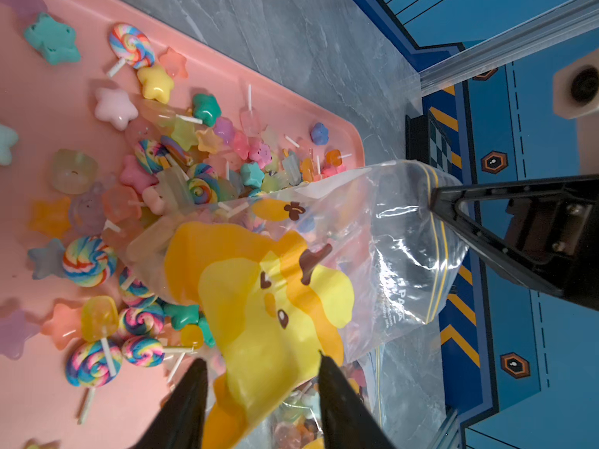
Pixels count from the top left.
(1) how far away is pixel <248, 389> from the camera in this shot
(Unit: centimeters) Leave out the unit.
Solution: 8.9
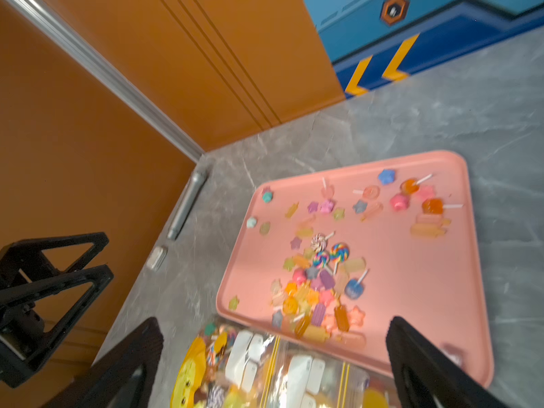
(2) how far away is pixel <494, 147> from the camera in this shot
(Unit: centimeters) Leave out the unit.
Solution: 29.1
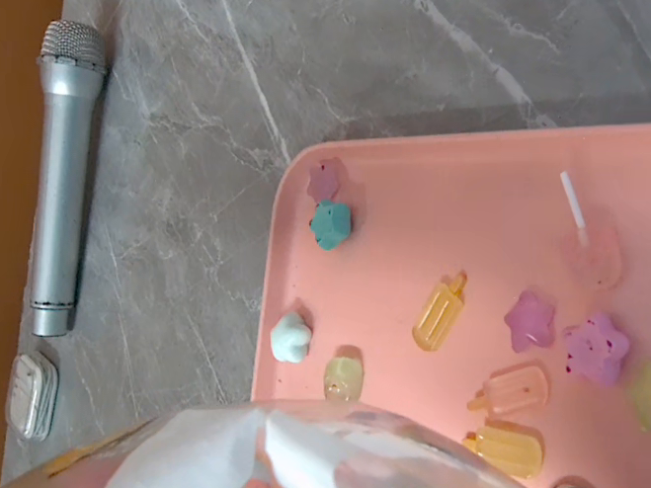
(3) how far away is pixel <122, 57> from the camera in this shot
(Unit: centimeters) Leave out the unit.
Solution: 57.2
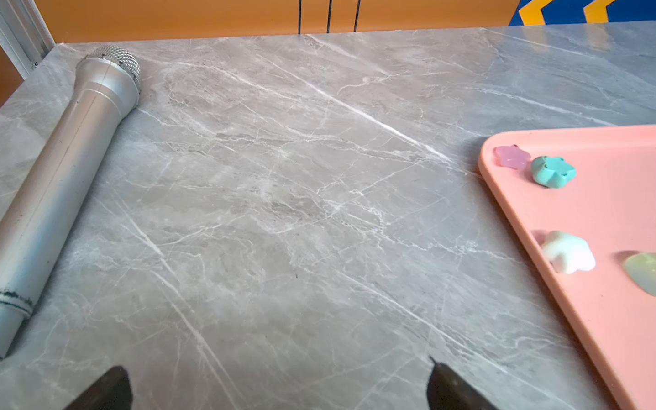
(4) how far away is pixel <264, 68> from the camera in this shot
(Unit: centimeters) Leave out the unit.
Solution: 31.4
